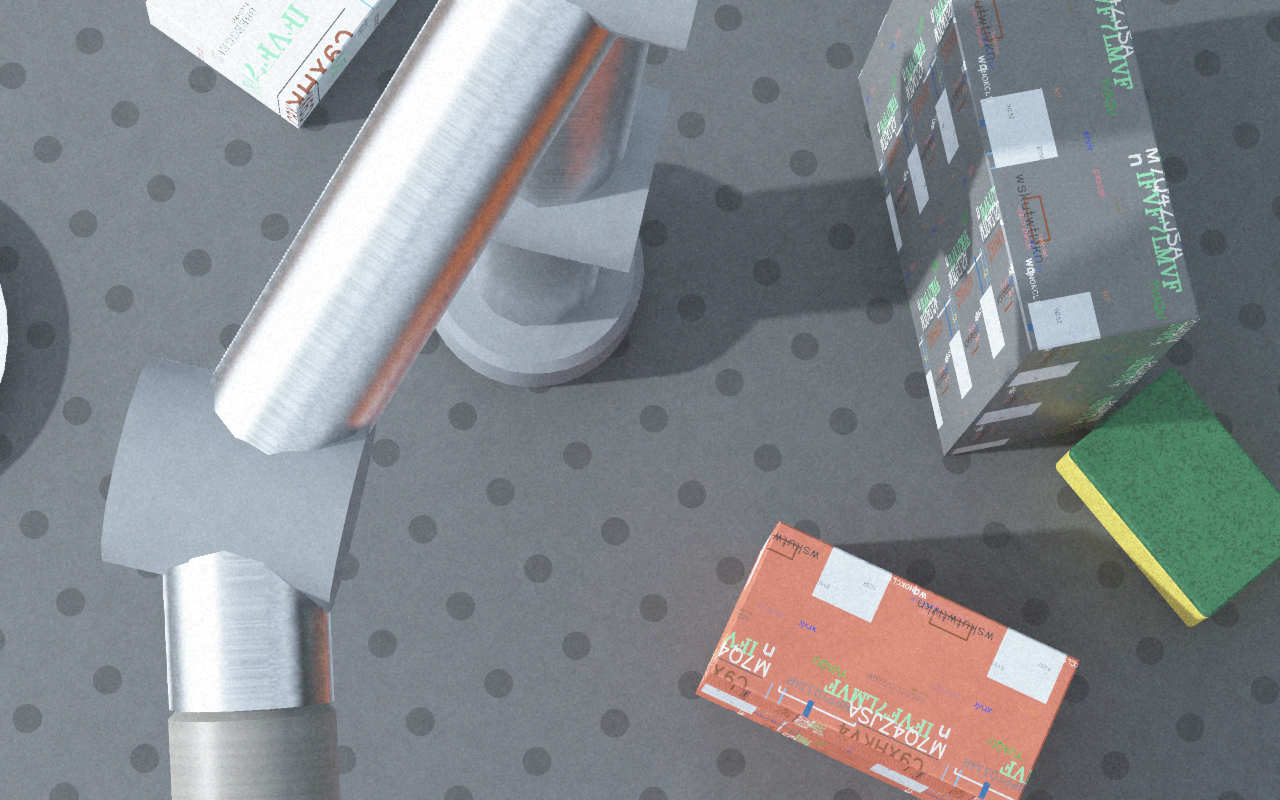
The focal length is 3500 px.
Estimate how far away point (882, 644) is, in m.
1.348
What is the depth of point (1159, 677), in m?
1.428
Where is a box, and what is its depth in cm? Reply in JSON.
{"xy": [885, 674], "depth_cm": 134.6}
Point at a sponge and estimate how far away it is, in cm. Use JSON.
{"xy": [1178, 497], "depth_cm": 140.6}
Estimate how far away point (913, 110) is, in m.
1.364
